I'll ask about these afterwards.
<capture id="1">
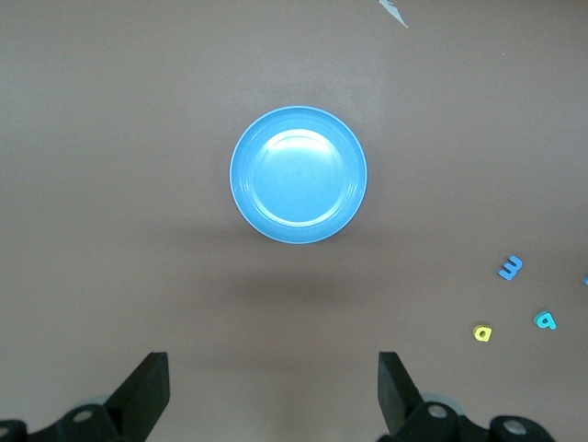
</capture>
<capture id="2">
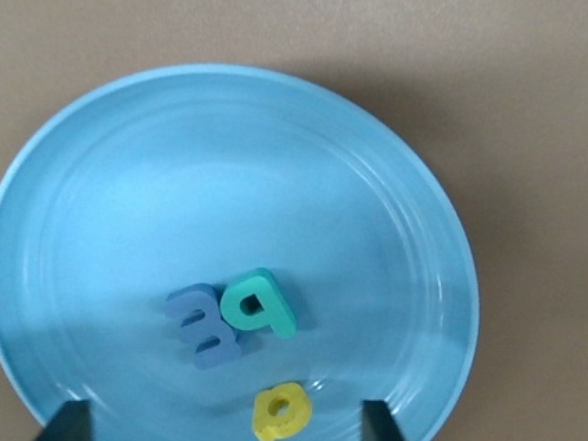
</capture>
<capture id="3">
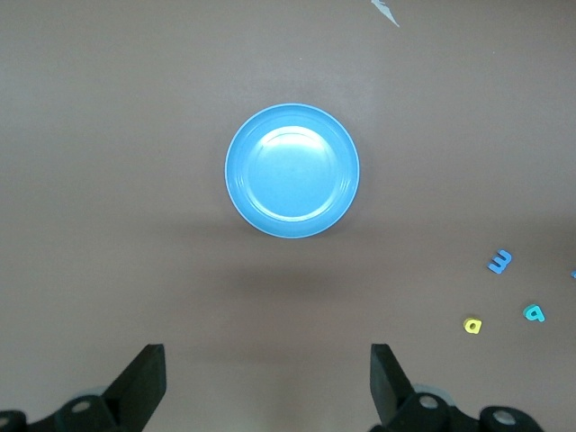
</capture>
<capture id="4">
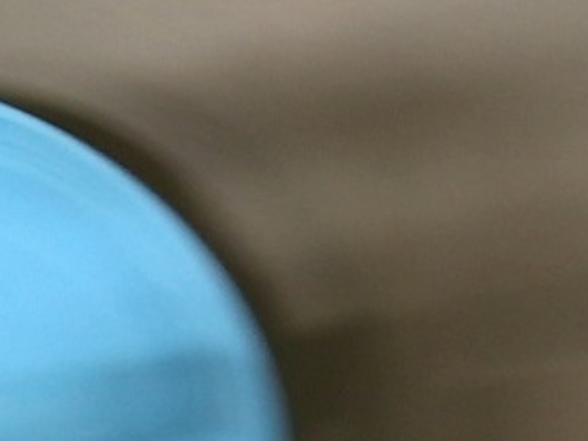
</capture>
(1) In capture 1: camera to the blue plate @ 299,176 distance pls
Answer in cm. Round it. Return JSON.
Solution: {"result_cm": 53}
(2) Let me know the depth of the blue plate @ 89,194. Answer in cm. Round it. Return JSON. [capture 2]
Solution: {"result_cm": 21}
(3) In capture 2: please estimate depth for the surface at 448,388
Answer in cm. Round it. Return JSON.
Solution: {"result_cm": 22}
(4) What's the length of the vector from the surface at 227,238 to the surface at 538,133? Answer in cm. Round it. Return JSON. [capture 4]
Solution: {"result_cm": 9}
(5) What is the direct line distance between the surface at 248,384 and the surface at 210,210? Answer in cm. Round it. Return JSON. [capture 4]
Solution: {"result_cm": 5}
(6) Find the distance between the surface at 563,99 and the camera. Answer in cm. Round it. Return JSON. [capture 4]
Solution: {"result_cm": 21}
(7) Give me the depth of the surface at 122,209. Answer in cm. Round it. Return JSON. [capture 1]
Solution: {"result_cm": 54}
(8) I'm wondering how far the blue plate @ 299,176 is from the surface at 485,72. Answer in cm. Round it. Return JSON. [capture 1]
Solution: {"result_cm": 31}
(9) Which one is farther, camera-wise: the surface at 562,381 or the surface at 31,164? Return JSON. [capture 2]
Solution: {"result": "surface at 562,381"}
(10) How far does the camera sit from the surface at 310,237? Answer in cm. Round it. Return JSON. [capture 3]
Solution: {"result_cm": 55}
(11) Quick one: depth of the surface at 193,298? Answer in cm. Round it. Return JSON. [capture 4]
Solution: {"result_cm": 21}
